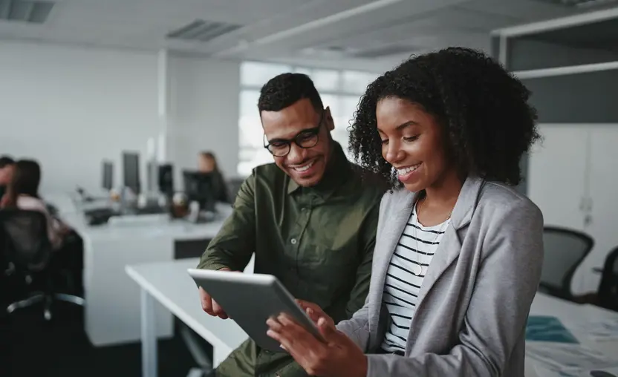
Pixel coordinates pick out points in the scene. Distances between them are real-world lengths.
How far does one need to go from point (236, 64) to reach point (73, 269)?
4660 mm

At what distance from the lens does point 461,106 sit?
114cm

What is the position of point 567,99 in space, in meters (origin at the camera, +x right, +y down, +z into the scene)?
(2.82, -0.98, 6.34)

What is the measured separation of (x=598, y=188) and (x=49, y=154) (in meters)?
6.79

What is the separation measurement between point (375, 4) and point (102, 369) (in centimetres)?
370

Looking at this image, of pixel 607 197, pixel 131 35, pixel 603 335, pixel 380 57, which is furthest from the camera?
pixel 380 57

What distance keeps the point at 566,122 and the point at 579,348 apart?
4864mm

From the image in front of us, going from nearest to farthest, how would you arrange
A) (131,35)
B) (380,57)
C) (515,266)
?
(515,266)
(131,35)
(380,57)

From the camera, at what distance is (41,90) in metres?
7.81

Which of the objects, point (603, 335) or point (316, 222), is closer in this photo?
point (316, 222)

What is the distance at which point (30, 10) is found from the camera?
5.72 meters

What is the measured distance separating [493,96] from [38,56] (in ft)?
25.9

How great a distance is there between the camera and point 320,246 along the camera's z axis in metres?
1.69

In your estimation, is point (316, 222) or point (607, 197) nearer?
point (316, 222)

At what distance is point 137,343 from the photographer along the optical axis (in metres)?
4.29

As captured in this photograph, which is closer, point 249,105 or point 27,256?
point 27,256

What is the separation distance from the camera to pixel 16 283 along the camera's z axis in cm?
567

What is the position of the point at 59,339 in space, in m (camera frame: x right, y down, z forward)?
(-1.88, 1.14, 4.38)

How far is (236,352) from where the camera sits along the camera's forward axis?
1.86 meters

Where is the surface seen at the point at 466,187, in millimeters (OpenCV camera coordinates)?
(328, -2, 1208)

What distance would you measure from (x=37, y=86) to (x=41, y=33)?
1008 millimetres

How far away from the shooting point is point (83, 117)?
26.6ft

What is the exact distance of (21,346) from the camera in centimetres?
419
